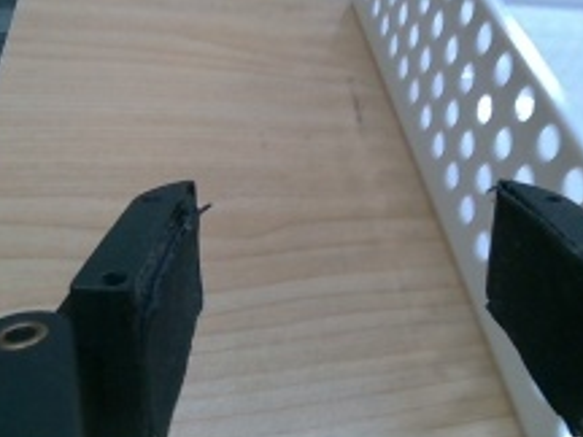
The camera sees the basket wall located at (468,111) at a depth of 19.0cm.
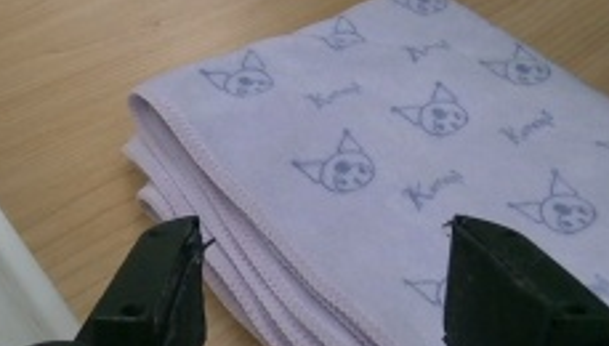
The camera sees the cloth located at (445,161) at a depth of 22.4cm.
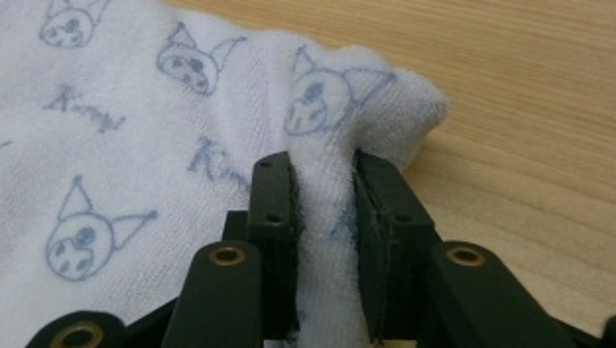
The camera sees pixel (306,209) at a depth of 8.9cm.
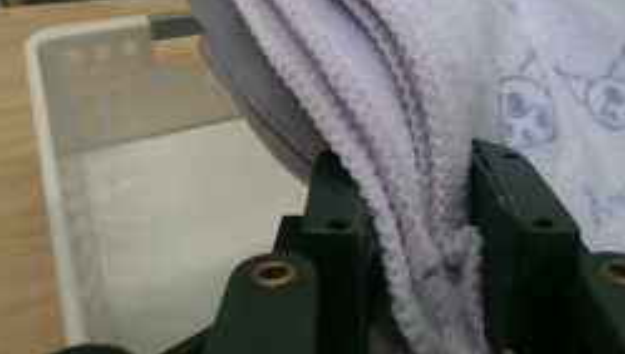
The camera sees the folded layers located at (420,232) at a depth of 8.8cm.
